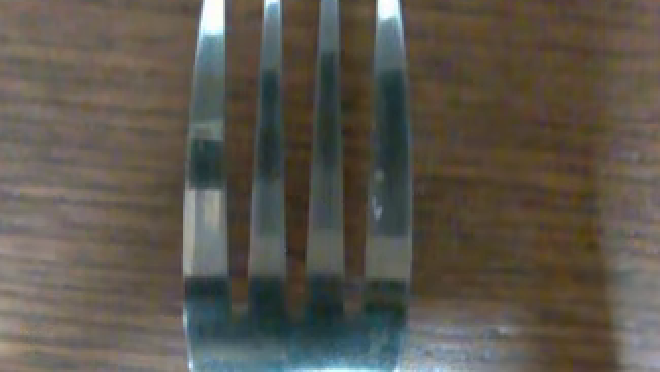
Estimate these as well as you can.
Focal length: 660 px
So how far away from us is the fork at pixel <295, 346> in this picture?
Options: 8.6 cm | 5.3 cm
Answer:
8.6 cm
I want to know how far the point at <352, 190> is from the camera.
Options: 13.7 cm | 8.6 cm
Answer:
8.6 cm
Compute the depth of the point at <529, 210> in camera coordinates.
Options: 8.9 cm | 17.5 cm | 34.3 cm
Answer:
8.9 cm
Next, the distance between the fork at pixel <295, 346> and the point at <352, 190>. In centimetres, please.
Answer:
2.2 cm
